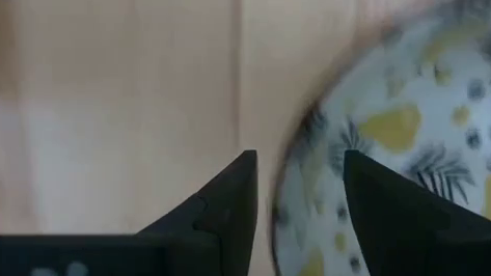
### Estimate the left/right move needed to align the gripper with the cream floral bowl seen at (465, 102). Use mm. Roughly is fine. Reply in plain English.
60 mm right, roughly.

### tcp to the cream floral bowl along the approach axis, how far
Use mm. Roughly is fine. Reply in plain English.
17 mm more.

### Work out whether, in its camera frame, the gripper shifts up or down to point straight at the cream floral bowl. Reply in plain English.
Up, as the camera sees it.

